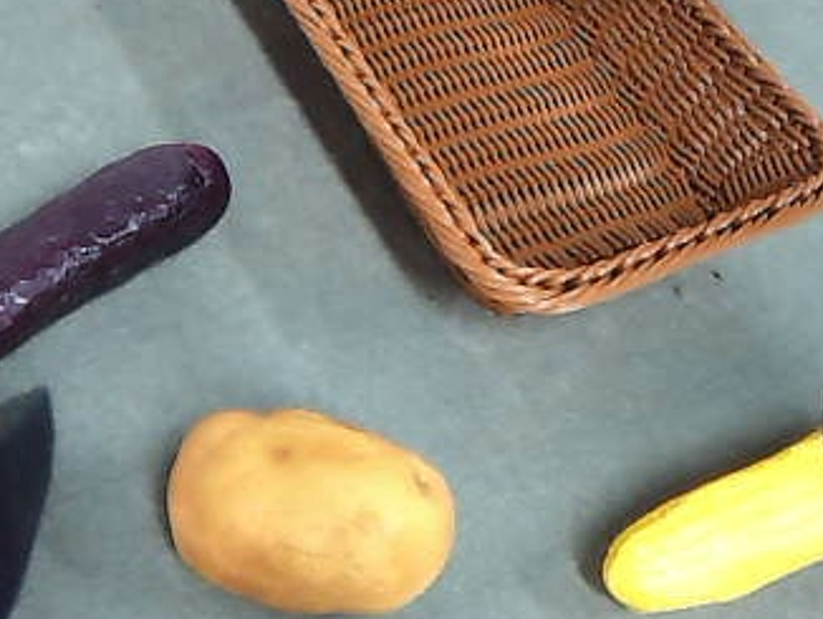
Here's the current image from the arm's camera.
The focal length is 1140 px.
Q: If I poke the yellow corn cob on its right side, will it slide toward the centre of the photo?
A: yes
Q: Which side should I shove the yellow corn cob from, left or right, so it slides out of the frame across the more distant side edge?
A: right
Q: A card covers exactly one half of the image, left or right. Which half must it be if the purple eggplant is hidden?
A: left
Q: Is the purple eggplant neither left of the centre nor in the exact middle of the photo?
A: no
